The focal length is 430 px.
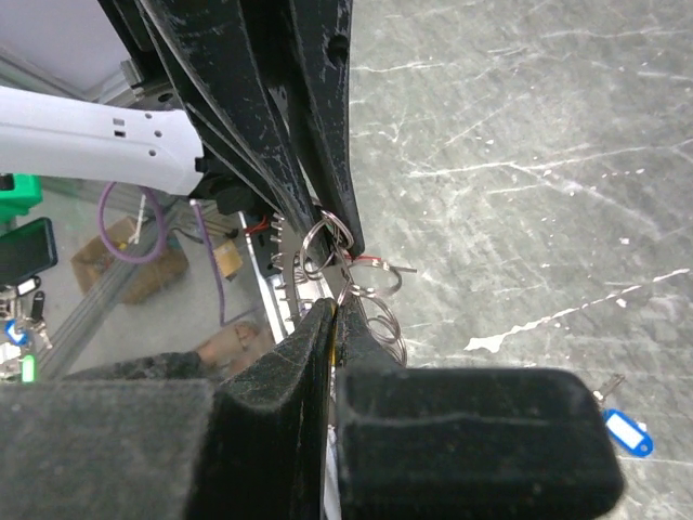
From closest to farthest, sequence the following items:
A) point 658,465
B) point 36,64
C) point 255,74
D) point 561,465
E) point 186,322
point 561,465
point 255,74
point 658,465
point 186,322
point 36,64

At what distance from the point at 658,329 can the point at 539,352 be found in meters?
0.105

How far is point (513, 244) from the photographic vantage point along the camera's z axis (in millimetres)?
436

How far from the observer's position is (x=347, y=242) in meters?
0.166

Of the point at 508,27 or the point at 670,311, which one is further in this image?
the point at 508,27

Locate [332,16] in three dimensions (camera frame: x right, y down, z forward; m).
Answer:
(-0.006, -0.066, 0.116)

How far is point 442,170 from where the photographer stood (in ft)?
1.539

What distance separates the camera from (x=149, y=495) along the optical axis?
0.034 metres

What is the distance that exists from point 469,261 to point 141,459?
0.435m

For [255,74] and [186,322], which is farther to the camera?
[186,322]

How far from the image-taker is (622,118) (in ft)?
1.378

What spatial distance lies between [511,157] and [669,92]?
15.6 centimetres

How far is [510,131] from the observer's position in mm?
452

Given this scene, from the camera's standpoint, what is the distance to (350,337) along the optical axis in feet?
0.362

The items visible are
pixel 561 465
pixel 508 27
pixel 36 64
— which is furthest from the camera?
pixel 36 64

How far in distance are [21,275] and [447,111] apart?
65.8 cm

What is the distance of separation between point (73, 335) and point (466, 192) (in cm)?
57.1

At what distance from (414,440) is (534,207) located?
0.440 m

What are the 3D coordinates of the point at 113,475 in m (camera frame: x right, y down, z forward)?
(-0.020, 0.018, 0.035)

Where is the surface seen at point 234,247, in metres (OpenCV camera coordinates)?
(-0.152, -0.012, 0.538)

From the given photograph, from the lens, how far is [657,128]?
0.409m

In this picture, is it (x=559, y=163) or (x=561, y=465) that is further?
(x=559, y=163)

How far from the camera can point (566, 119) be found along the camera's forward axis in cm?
43.6
